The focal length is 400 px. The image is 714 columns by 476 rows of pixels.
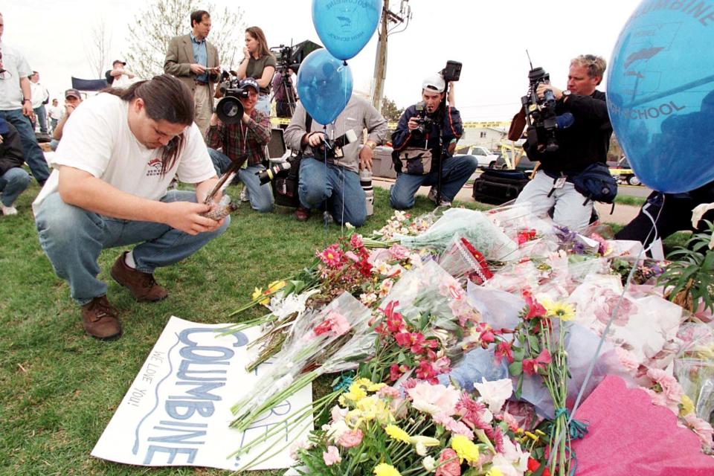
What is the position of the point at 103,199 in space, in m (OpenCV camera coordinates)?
(-0.99, -0.15, 1.56)

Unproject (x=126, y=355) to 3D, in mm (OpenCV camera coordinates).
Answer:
(-955, 488, 1659)

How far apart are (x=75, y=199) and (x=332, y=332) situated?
3.76 feet

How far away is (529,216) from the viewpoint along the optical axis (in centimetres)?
248

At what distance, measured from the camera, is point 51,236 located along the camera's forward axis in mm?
1637

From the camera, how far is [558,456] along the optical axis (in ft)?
3.45

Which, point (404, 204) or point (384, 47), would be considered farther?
point (384, 47)

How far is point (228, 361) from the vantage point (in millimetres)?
1668

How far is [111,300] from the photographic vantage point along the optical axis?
2072 mm

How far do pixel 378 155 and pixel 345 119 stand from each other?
5464mm

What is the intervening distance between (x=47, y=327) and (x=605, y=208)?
6612 millimetres

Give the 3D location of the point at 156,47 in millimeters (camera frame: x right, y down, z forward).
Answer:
(-6663, -6342, 13336)

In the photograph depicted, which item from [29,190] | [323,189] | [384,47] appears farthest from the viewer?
[384,47]

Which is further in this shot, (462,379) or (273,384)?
(273,384)

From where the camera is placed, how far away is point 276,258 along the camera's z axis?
9.07 ft

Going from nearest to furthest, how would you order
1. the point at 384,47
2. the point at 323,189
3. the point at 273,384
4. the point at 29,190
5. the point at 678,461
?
1. the point at 678,461
2. the point at 273,384
3. the point at 323,189
4. the point at 29,190
5. the point at 384,47

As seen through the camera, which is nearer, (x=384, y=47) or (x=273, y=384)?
(x=273, y=384)

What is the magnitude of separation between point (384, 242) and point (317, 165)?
66.3 inches

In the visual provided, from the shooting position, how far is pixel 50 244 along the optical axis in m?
1.65

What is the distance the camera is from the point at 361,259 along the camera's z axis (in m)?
1.91

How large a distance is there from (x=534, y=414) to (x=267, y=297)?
4.26 feet

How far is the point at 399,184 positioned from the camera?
4.56 m

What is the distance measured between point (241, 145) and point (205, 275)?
6.47 ft
